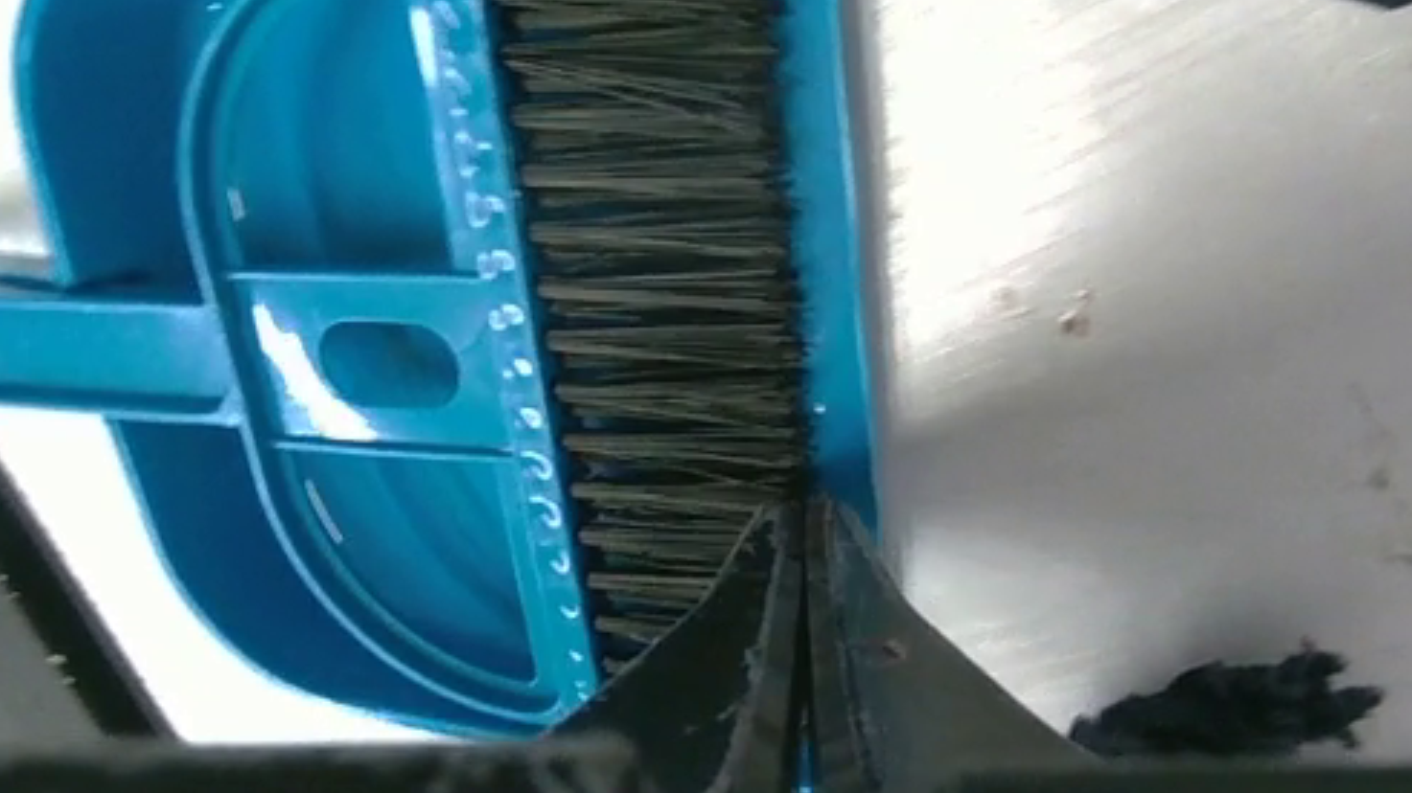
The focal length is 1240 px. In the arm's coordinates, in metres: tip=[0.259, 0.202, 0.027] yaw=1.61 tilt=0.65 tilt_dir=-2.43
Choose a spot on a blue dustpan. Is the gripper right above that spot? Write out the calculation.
Blue dustpan: at (277, 303)
Where the gripper would land: (833, 478)
Error right in the image ≈ -0.071 m
Error up in the image ≈ 0.019 m
Image right, in the arm's axes = (cos(yaw), sin(yaw)) = (cos(1.61), sin(1.61)) = (-0.039, 0.999)
Image up, in the arm's axes = (-sin(yaw), cos(yaw)) = (-0.999, -0.039)
Move = error right × image right + error up × image up = -0.071 × (-0.039, 0.999) + 0.019 × (-0.999, -0.039) = (-0.016, -0.072) m
Goal = tip + move = (0.259, 0.202) + (-0.016, -0.072) = (0.243, 0.130) m
Length of the move = √((-0.016)² + (-0.072)²) = 0.074 m
Lined up (within 0.02 m)? 0.074 ≥ 0.02, so no
